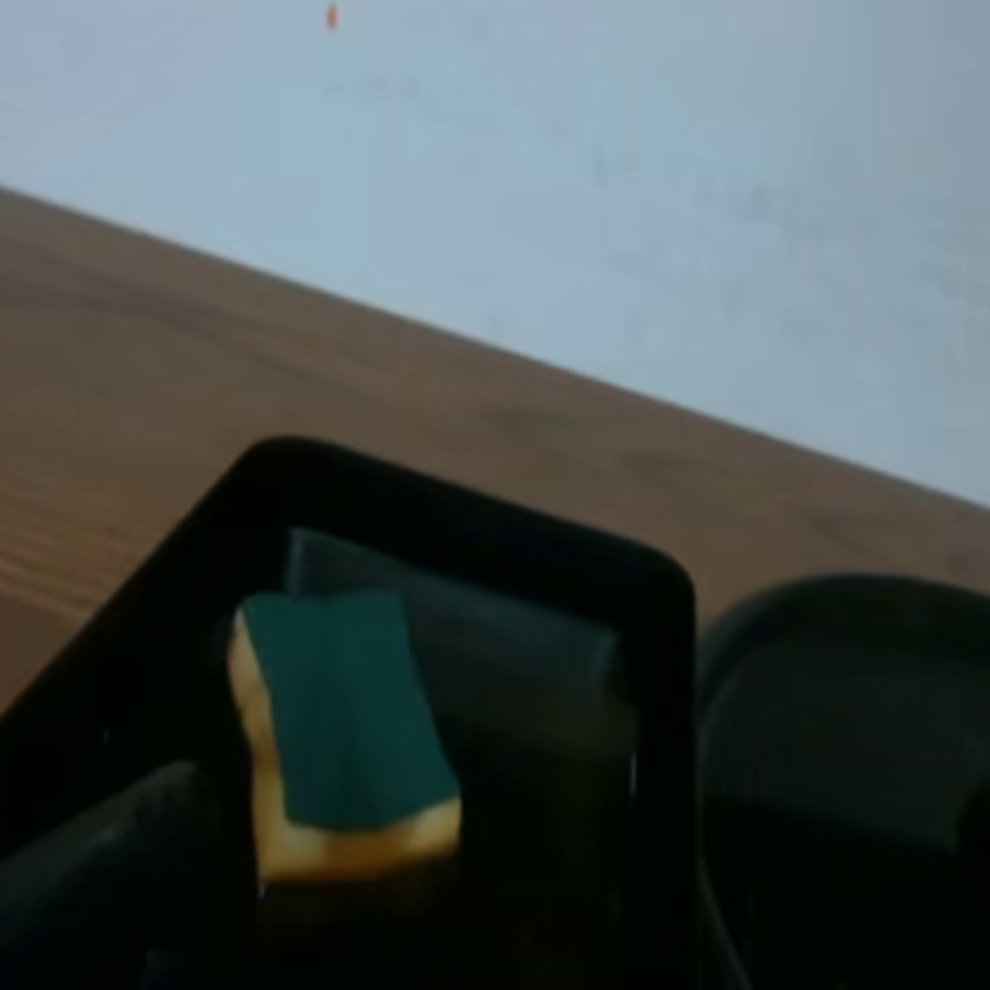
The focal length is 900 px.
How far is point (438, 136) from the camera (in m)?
0.56
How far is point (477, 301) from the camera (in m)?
0.61
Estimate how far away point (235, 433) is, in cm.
42.9
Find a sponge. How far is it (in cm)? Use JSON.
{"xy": [356, 807], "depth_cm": 24.3}
